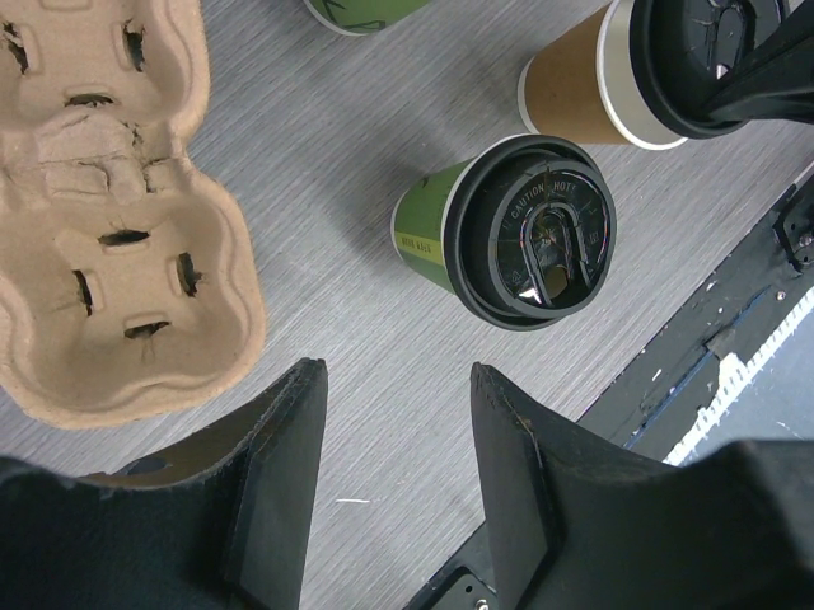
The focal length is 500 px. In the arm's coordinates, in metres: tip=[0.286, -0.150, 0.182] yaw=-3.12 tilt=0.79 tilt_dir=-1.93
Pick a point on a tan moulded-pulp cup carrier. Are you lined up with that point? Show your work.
Tan moulded-pulp cup carrier: at (134, 314)
Going straight down, the gripper lands at: (300, 297)
Offset right in the picture: about -0.086 m
Offset up in the picture: about 0.000 m
Picture right, in the arm's axes = (cos(yaw), sin(yaw)) = (cos(-3.12), sin(-3.12)) = (-1.000, -0.022)
Picture up, in the arm's axes = (-sin(yaw), cos(yaw)) = (0.022, -1.000)
Move = offset right * picture right + offset up * picture up = -0.086 * (-1.000, -0.022) + 0.000 * (0.022, -1.000) = (0.086, 0.002) m
Target = tip + move = (0.286, -0.150) + (0.086, 0.002) = (0.372, -0.148) m
Distance to move = sqrt(0.086^2 + 0.002^2) = 0.086 m
Lined up (within 0.02 m)? 0.086 >= 0.02, so no
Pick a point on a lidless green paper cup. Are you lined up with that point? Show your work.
Lidless green paper cup: at (365, 22)
Going straight down, the gripper lands at: (300, 297)
Offset right in the picture: about 0.029 m
Offset up in the picture: about 0.145 m
Picture right, in the arm's axes = (cos(yaw), sin(yaw)) = (cos(-3.12), sin(-3.12)) = (-1.000, -0.022)
Picture up, in the arm's axes = (-sin(yaw), cos(yaw)) = (0.022, -1.000)
Move = offset right * picture right + offset up * picture up = 0.029 * (-1.000, -0.022) + 0.145 * (0.022, -1.000) = (-0.026, -0.146) m
Target = tip + move = (0.286, -0.150) + (-0.026, -0.146) = (0.260, -0.296) m
Distance to move = sqrt((-0.026)^2 + (-0.146)^2) = 0.148 m
Lined up (within 0.02 m)? 0.148 >= 0.02, so no
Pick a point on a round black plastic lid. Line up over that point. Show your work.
Round black plastic lid: at (688, 43)
Going straight down, the gripper lands at: (300, 297)
Offset right in the picture: about 0.150 m
Offset up in the picture: about 0.123 m
Picture right, in the arm's axes = (cos(yaw), sin(yaw)) = (cos(-3.12), sin(-3.12)) = (-1.000, -0.022)
Picture up, in the arm's axes = (-sin(yaw), cos(yaw)) = (0.022, -1.000)
Move = offset right * picture right + offset up * picture up = 0.150 * (-1.000, -0.022) + 0.123 * (0.022, -1.000) = (-0.147, -0.126) m
Target = tip + move = (0.286, -0.150) + (-0.147, -0.126) = (0.139, -0.276) m
Distance to move = sqrt((-0.147)^2 + (-0.126)^2) = 0.194 m
Lined up to begin with (within 0.02 m)? 0.194 >= 0.02, so no
